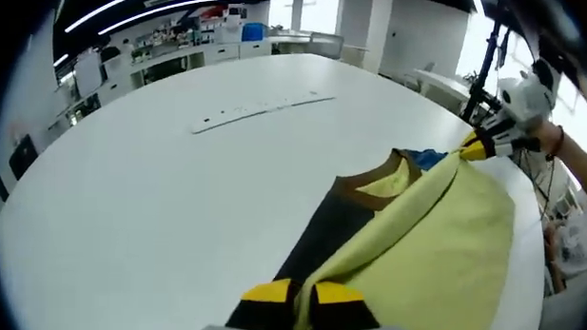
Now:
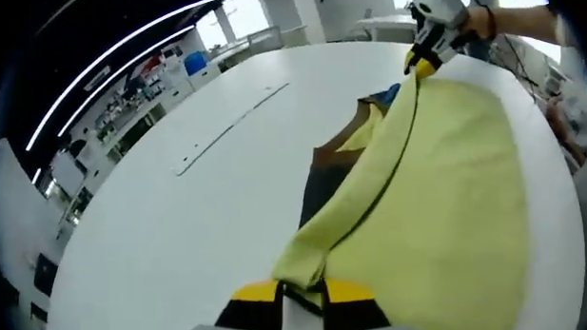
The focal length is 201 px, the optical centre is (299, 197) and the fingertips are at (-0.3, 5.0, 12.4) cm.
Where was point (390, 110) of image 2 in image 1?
[426, 175]
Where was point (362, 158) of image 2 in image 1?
[388, 209]
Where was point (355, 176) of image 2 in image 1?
[377, 223]
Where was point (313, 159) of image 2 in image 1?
[333, 185]
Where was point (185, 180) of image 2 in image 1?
[201, 142]
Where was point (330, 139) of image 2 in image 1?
[355, 174]
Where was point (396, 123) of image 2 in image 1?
[427, 190]
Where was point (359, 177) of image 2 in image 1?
[380, 226]
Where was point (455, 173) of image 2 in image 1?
[453, 256]
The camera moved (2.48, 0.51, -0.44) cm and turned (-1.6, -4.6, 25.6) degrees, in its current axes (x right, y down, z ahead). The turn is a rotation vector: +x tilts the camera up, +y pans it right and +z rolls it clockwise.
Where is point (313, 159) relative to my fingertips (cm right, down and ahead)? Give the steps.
Match in image 1: (333, 185)
Lens distortion: small
Corrected for the turn = (333, 185) rotated by (1.6, 4.6, -25.6) degrees = (339, 162)
Disparity in x = 339 − 313 = 26 px
Pixels from centre = 339 − 299 = 40 px
Depth = (focal length × move right − pixels from centre × move ahead) ÷ disparity = (201 × 2.48 − 40 × (-0.44)) ÷ 26 = (498.48 − (-17.6)) ÷ 26 = 516.08 ÷ 26 = 19.8 cm
Right of the camera ≈ 1.4 cm
Down from the camera ≈ -3.9 cm
From the fingertips = (right, down, depth) − fingertips = (1.4, -3.9, 19.8) − (-0.3, 5.0, 12.4) = (1.7, -8.9, 7.4) cm
If I closed now, would that point be between the fingertips? no
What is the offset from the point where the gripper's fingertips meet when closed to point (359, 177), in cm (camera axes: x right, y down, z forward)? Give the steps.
Match in image 1: (380, 226)
Lens distortion: too large to triangulate
Depth ≈ 15.5 cm
Right of the camera ≈ 4.8 cm
Down from the camera ≈ -1.6 cm
From the fingertips = (right, down, depth) − fingertips = (4.8, -1.6, 15.5) − (-0.3, 5.0, 12.4) = (5.1, -6.6, 3.1) cm
If I closed now, would that point be between the fingertips? no
